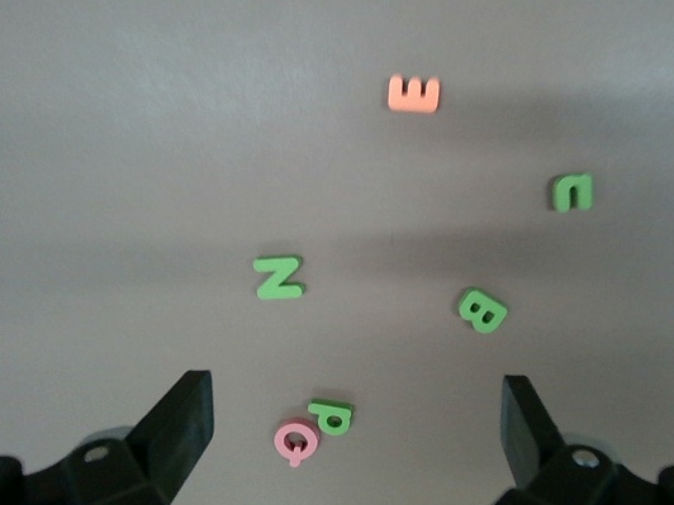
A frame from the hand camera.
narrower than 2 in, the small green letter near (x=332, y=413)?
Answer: yes
